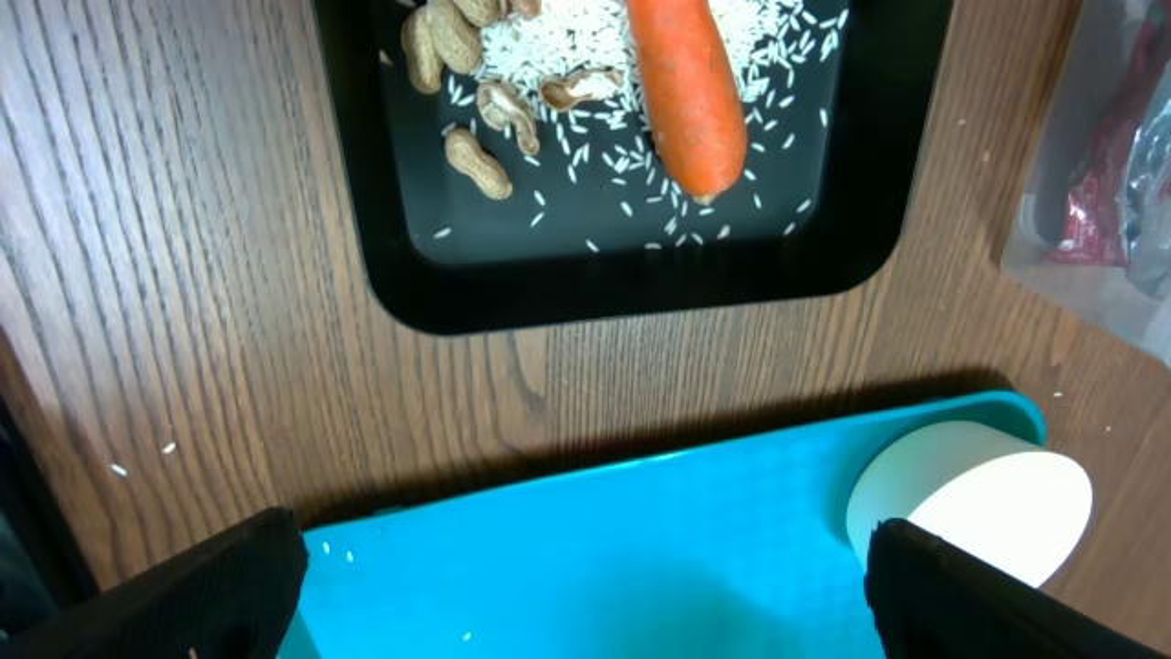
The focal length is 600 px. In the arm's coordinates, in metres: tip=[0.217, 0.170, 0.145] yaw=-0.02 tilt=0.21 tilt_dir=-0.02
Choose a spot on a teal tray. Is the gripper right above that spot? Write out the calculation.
Teal tray: pixel (672, 555)
Where the gripper would land: (503, 249)
Error right in the image ≈ 0.082 m
Error up in the image ≈ -0.178 m
Image right, in the arm's axes = (cos(yaw), sin(yaw)) = (cos(-0.02), sin(-0.02)) = (1.000, -0.020)
Image up, in the arm's axes = (-sin(yaw), cos(yaw)) = (0.020, 1.000)
Move = error right × image right + error up × image up = 0.082 × (1.000, -0.020) + (-0.178) × (0.020, 1.000) = (0.078, -0.180) m
New position = tip + move = (0.217, 0.170) + (0.078, -0.180) = (0.295, -0.010) m
Length of the move = √(0.078² + (-0.180)²) = 0.196 m
Lined up (within 0.02 m)? 0.196 ≥ 0.02, so no
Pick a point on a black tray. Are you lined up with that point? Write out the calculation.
Black tray: pixel (518, 277)
Where the gripper would land: (503, 249)
Error right in the image ≈ 0.005 m
Error up in the image ≈ -0.010 m
Image right, in the arm's axes = (cos(yaw), sin(yaw)) = (cos(-0.02), sin(-0.02)) = (1.000, -0.020)
Image up, in the arm's axes = (-sin(yaw), cos(yaw)) = (0.020, 1.000)
Move = error right × image right + error up × image up = 0.005 × (1.000, -0.020) + (-0.010) × (0.020, 1.000) = (0.005, -0.010) m
New position = tip + move = (0.217, 0.170) + (0.005, -0.010) = (0.222, 0.160) m
Length of the move = √(0.005² + (-0.010)²) = 0.011 m
Lined up (within 0.02 m)? 0.011 < 0.02, so yes
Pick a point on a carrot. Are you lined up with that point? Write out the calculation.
Carrot: pixel (688, 81)
Where the gripper would land: (503, 249)
Error right in the image ≈ 0.060 m
Error up in the image ≈ 0.061 m
Image right, in the arm's axes = (cos(yaw), sin(yaw)) = (cos(-0.02), sin(-0.02)) = (1.000, -0.020)
Image up, in the arm's axes = (-sin(yaw), cos(yaw)) = (0.020, 1.000)
Move = error right × image right + error up × image up = 0.060 × (1.000, -0.020) + 0.061 × (0.020, 1.000) = (0.061, 0.060) m
New position = tip + move = (0.217, 0.170) + (0.061, 0.060) = (0.278, 0.230) m
Length of the move = √(0.061² + 0.060²) = 0.086 m
Lined up (within 0.02 m)? 0.086 ≥ 0.02, so no
